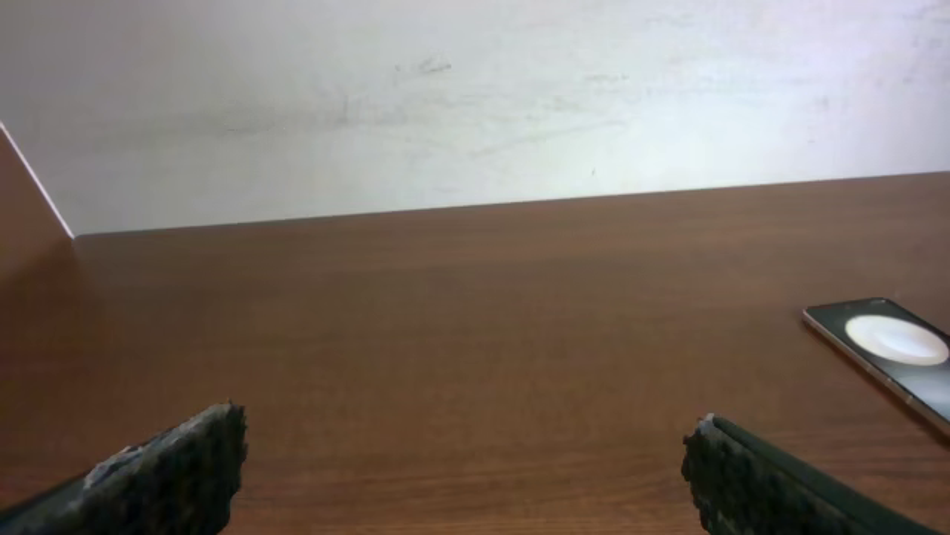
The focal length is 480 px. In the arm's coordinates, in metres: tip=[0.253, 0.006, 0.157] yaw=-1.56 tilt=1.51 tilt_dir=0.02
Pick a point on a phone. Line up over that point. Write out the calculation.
Phone: pixel (892, 342)
Going straight down, the gripper lands: below the image
Error right in the image: about 0.277 m
Error up in the image: about 0.200 m
Image right, in the arm's axes = (cos(yaw), sin(yaw)) = (cos(-1.56), sin(-1.56)) = (0.011, -1.000)
Image up, in the arm's axes = (-sin(yaw), cos(yaw)) = (1.000, 0.011)
Move = error right * image right + error up * image up = 0.277 * (0.011, -1.000) + 0.200 * (1.000, 0.011) = (0.203, -0.275) m
Goal = tip + move = (0.253, 0.006) + (0.203, -0.275) = (0.456, -0.269) m
Distance to move = sqrt(0.203^2 + (-0.275)^2) = 0.342 m
Lined up before moving (within 0.02 m)? 0.342 >= 0.02, so no
